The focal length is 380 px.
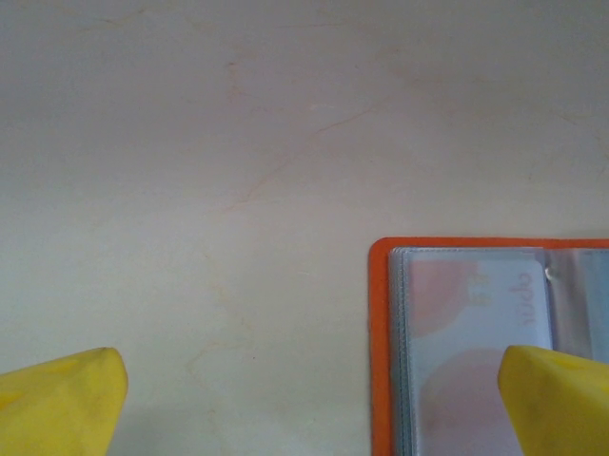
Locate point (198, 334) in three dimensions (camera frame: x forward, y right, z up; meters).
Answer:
(0.135, -0.038, -0.039)

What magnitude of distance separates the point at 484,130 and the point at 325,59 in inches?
2.96

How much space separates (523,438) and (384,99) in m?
0.13

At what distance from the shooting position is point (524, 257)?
153 millimetres

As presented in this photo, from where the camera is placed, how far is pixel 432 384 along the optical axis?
0.14m

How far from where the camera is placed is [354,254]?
146 mm

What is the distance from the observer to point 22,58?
14.2 cm

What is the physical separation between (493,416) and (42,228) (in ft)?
0.59

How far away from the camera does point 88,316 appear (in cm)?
13.1

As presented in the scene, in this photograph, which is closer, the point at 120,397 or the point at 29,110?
the point at 120,397

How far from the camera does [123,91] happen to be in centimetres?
14.5

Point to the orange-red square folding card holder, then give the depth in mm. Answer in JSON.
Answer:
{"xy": [381, 380], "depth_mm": 138}

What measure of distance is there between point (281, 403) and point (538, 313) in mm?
107

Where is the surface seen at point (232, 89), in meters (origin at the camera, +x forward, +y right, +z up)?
(0.150, -0.029, 0.056)

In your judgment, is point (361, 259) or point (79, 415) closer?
point (79, 415)

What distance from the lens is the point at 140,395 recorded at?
12.9cm

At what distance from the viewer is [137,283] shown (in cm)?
13.5

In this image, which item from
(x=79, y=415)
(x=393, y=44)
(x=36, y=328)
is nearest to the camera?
(x=79, y=415)
